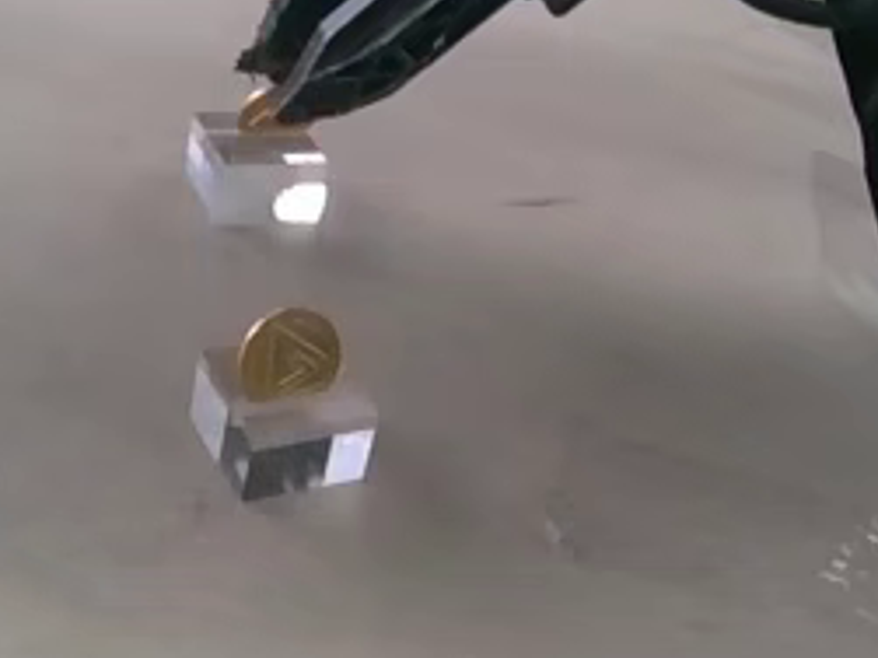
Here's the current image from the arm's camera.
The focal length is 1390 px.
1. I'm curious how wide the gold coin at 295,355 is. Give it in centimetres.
2.1
